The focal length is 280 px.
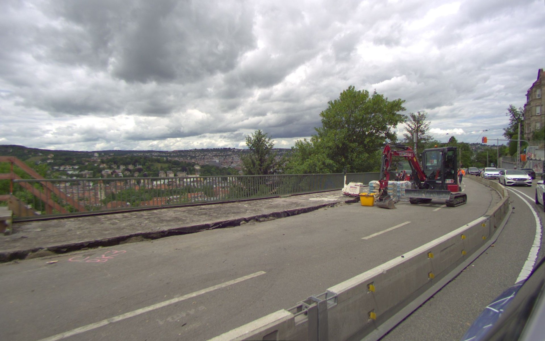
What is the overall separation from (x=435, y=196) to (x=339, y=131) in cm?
1376

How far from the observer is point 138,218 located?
797 cm

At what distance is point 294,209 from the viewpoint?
10.5 m

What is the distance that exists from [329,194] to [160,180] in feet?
29.3

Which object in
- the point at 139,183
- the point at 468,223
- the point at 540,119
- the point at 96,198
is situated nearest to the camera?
the point at 468,223

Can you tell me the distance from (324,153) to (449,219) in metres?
16.4

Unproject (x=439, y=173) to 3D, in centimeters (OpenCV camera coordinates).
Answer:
(753, 28, 1246)

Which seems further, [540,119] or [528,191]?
[540,119]

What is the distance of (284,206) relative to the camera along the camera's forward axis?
10702 mm

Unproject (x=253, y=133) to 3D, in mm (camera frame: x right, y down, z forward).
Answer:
(-1793, -3685, 32053)

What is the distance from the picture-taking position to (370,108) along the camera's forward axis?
2677 centimetres

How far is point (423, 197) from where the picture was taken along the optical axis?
42.8ft

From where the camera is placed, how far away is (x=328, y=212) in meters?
10.0

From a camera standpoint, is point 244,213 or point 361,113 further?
point 361,113

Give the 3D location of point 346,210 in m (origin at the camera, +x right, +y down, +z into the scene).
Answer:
(2.84, 1.54, 10.32)

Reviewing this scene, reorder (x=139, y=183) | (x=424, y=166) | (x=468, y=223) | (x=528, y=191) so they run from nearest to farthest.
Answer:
(x=468, y=223) < (x=139, y=183) < (x=424, y=166) < (x=528, y=191)

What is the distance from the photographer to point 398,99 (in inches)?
997

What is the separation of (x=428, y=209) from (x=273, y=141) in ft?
77.7

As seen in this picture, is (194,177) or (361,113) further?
(361,113)

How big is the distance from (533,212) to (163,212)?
12.3 metres

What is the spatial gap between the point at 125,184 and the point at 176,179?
1.78 m

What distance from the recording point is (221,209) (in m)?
9.78

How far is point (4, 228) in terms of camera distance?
6326 millimetres
